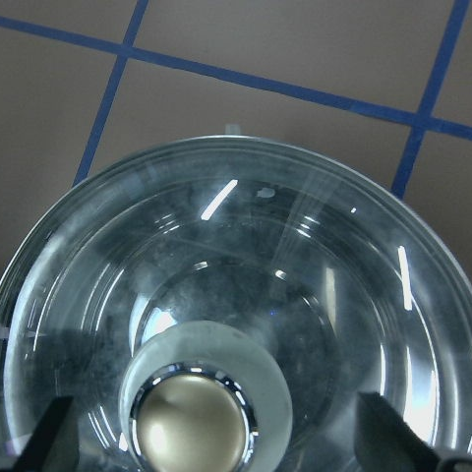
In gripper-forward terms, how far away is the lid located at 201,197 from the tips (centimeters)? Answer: ~9.4 centimeters
